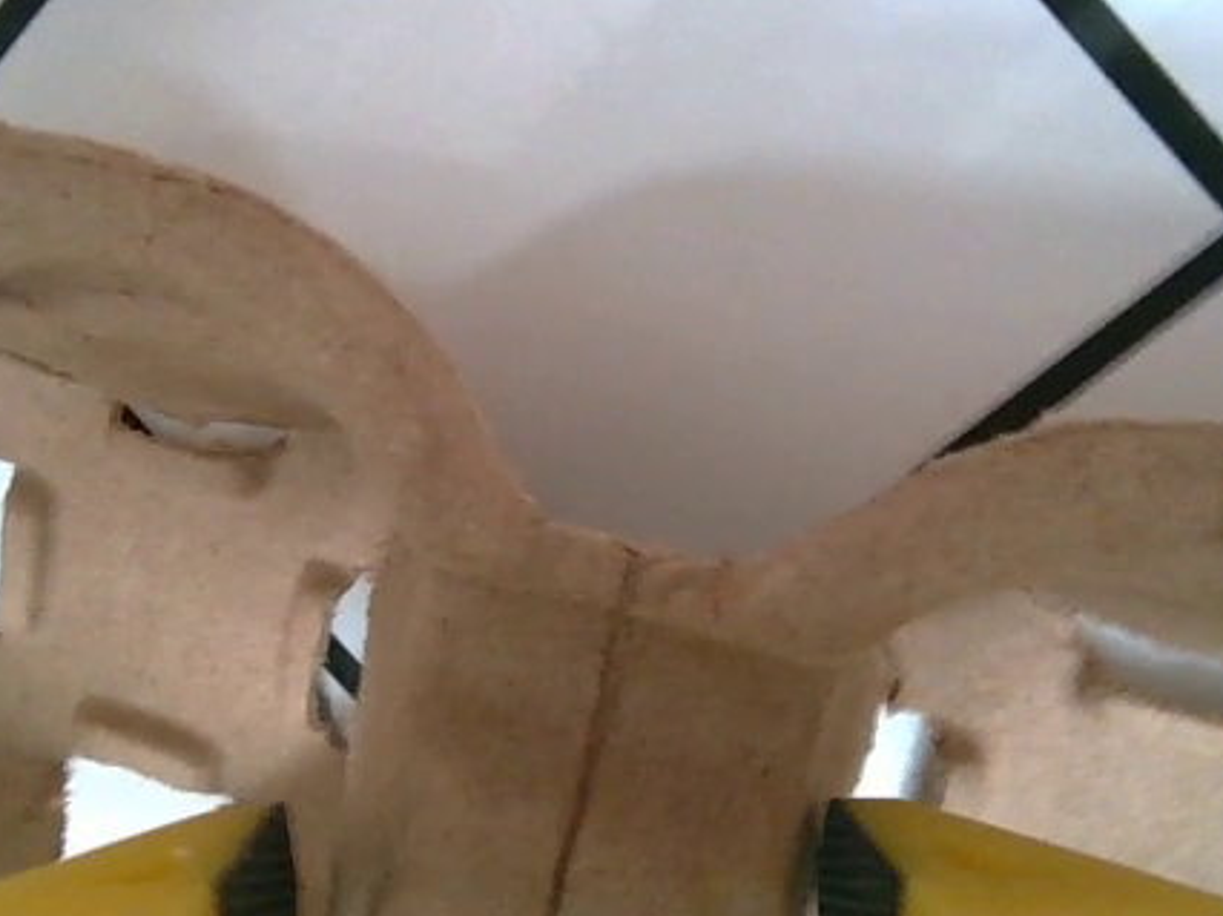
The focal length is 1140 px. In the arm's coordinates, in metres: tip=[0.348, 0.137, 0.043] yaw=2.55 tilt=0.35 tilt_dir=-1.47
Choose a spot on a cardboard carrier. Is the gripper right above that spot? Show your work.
Cardboard carrier: at (552, 837)
Spot straight below the gripper: (555, 864)
Offset right in the image ≈ 0.000 m
Offset up in the image ≈ 0.005 m
Image right, in the arm's axes = (cos(yaw), sin(yaw)) = (cos(2.55), sin(2.55)) = (-0.830, 0.558)
Image up, in the arm's axes = (-sin(yaw), cos(yaw)) = (-0.558, -0.830)
Move = offset right × image right + offset up × image up = 0.000 × (-0.830, 0.558) + 0.005 × (-0.558, -0.830) = (-0.003, -0.004) m
New position = tip + move = (0.348, 0.137) + (-0.003, -0.004) = (0.345, 0.133) m
Length of the move = √((-0.003)² + (-0.004)²) = 0.005 m
Lined up (within 0.02 m)? 0.005 < 0.02, so yes
